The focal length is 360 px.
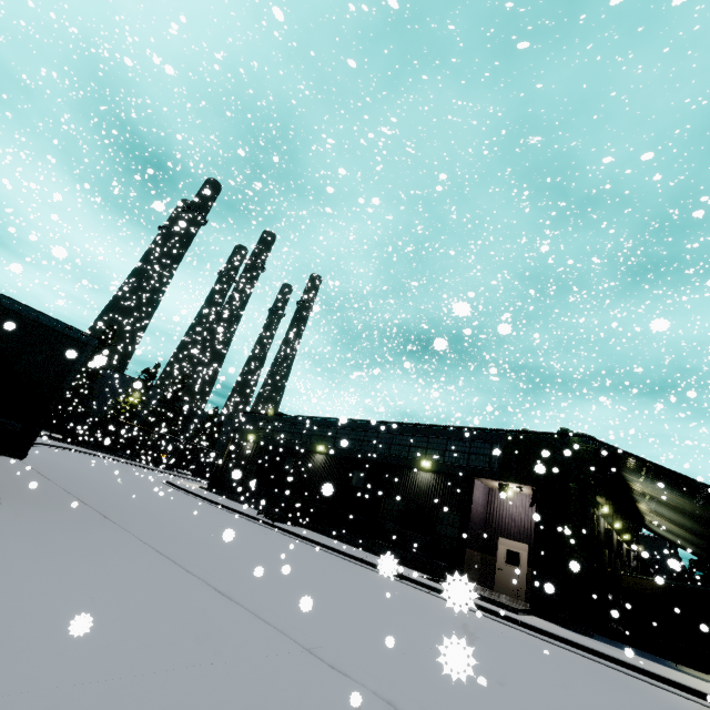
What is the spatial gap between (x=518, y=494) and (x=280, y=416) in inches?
801

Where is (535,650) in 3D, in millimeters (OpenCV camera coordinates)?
(4999, 8198, 9844)

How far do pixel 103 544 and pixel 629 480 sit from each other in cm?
2326

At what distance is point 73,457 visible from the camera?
28547 millimetres

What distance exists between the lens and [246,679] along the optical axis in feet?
11.3

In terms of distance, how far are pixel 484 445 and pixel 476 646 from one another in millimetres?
12177

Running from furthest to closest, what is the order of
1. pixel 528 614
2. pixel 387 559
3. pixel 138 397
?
pixel 138 397 > pixel 528 614 > pixel 387 559

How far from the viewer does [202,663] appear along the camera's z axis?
3455mm

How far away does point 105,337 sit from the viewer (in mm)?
60625

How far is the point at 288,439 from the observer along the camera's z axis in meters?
30.0

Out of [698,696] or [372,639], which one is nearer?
[372,639]

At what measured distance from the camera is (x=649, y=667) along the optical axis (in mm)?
10969

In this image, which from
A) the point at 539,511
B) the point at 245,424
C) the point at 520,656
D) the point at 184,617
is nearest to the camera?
the point at 184,617

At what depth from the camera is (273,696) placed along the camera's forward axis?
3.27m

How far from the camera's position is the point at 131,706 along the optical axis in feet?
8.54

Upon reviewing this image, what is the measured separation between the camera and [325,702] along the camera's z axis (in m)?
3.43

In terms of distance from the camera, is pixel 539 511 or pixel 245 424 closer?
pixel 539 511

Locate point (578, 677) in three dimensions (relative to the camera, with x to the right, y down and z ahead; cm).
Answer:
(530, 765, 842)

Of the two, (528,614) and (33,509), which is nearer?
(33,509)

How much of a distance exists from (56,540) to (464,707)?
6.80 m

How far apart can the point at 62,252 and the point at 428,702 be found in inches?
264

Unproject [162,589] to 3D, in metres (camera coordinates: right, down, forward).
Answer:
(-2.78, 3.39, 5.13)

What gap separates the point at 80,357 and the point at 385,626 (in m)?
9.07
